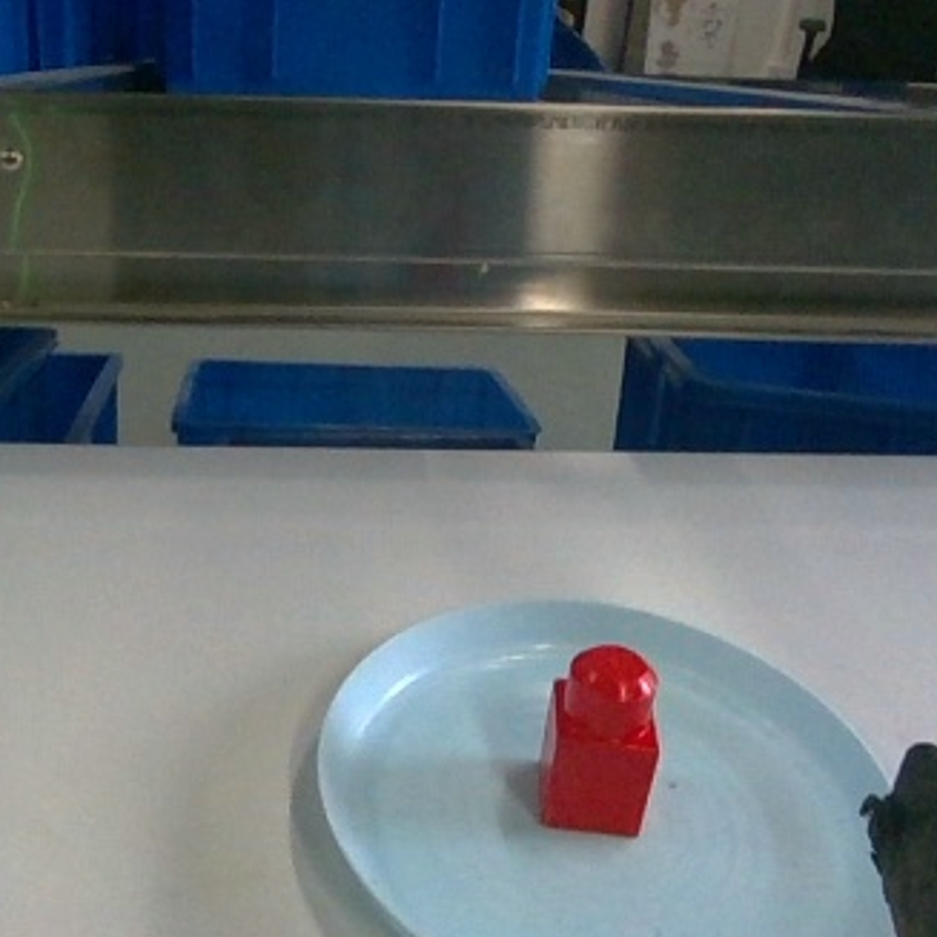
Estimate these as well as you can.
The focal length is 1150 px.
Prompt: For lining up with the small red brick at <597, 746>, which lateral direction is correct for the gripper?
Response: Right.

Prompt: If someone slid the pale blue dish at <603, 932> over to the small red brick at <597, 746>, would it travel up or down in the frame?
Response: Up.

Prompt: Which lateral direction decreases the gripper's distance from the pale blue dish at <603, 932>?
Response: Right.

